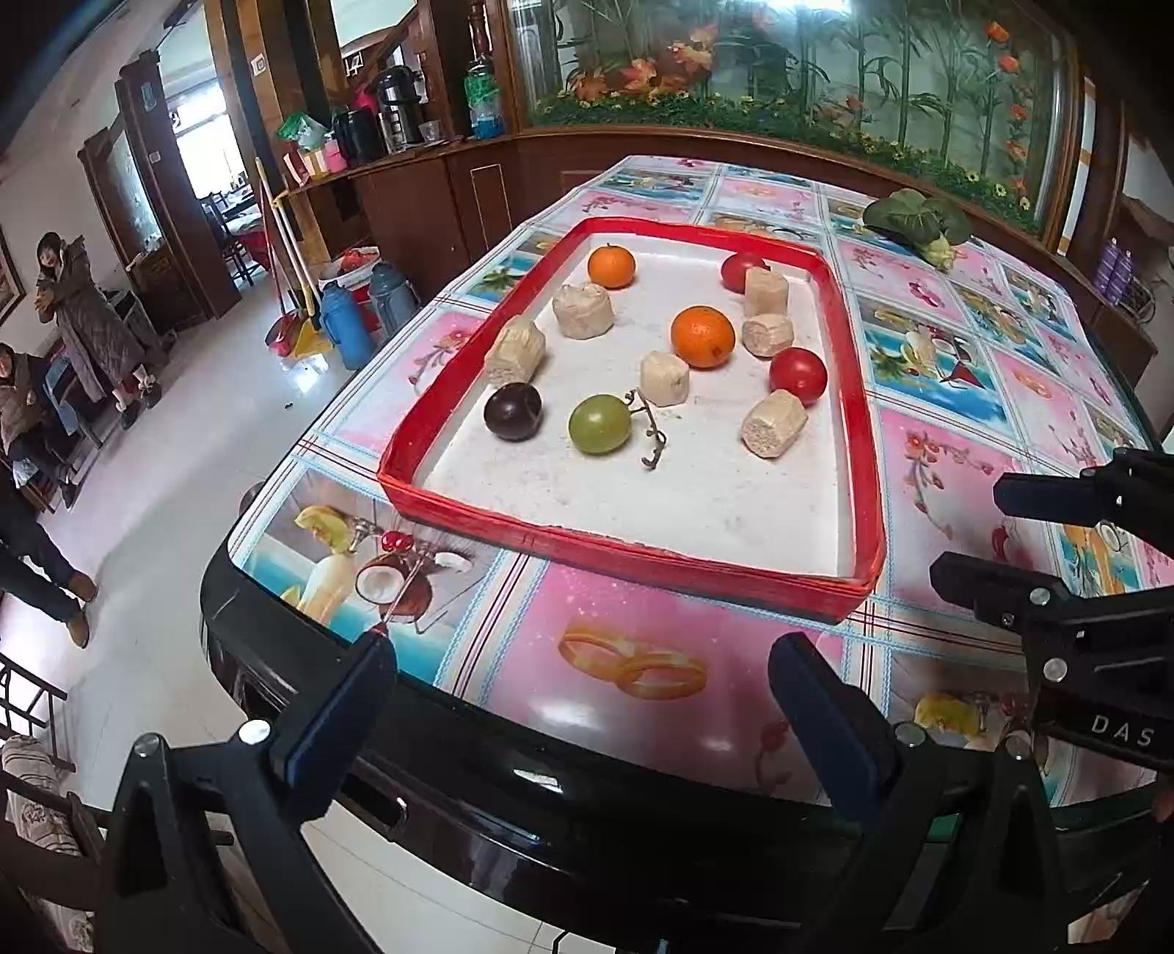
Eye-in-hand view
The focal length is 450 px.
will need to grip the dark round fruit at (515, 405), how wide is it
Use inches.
1.1 inches.
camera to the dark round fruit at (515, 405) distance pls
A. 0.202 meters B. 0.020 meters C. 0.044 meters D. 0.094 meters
A
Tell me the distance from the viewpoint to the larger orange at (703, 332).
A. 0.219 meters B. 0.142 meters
A
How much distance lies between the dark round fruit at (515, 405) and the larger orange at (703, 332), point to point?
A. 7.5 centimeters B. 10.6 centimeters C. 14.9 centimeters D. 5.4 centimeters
B
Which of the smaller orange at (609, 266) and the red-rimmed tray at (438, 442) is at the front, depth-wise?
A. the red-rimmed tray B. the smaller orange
A
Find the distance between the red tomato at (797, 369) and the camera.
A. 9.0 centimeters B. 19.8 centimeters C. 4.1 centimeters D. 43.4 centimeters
B
